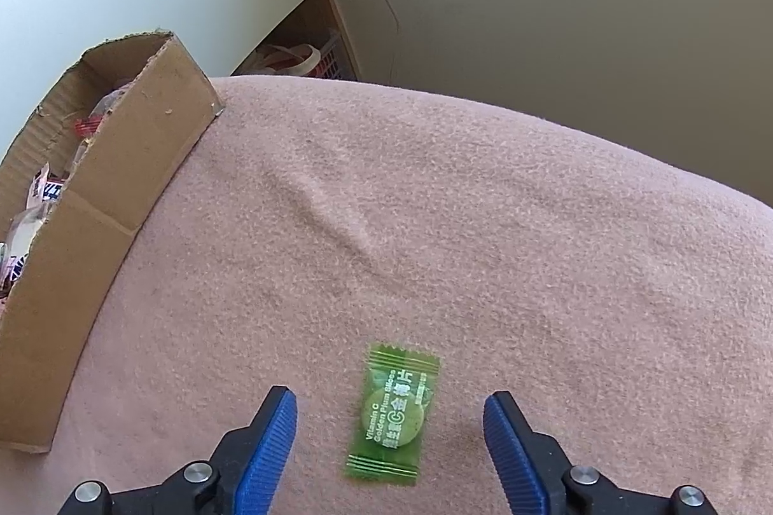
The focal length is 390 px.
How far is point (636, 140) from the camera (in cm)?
52.0
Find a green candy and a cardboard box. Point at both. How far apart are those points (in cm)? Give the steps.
Green candy: pixel (393, 414), depth: about 12.8 cm
Cardboard box: pixel (65, 252), depth: about 14.4 cm
Gap in the image plane: about 16.9 cm
Depth gap = 14.4 - 12.8 = 1.6 cm
Straight-line distance = sqrt(gap in the image plane^2 + depth gap^2) = sqrt(16.9^2 + 1.6^2) = 17.0 cm
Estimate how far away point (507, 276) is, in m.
0.140
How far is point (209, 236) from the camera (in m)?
0.175
